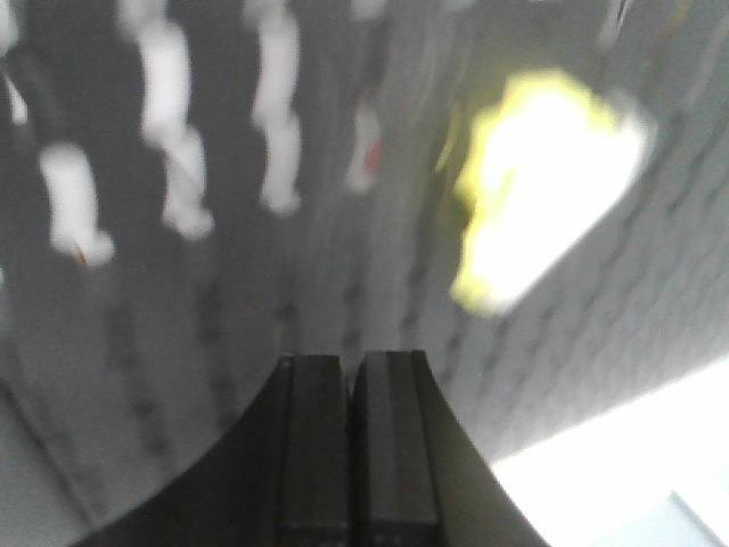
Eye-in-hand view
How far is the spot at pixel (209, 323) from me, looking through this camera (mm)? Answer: About 122 millimetres.
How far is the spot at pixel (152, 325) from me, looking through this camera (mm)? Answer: About 115 millimetres.
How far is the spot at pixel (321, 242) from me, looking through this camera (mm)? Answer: About 122 millimetres.
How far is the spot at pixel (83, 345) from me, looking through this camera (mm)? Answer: About 111 millimetres.
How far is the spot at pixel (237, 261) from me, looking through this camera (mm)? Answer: About 115 millimetres.
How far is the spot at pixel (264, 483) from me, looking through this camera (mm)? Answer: About 71 millimetres.
